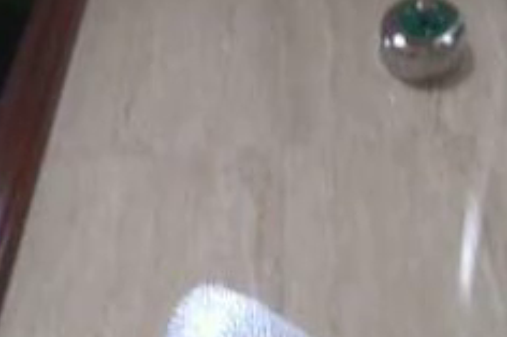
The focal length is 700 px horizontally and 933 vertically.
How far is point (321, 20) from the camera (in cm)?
80.3
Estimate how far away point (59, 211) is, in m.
0.674
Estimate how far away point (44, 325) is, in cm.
59.8
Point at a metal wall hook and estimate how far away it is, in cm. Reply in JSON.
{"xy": [422, 39], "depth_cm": 72.1}
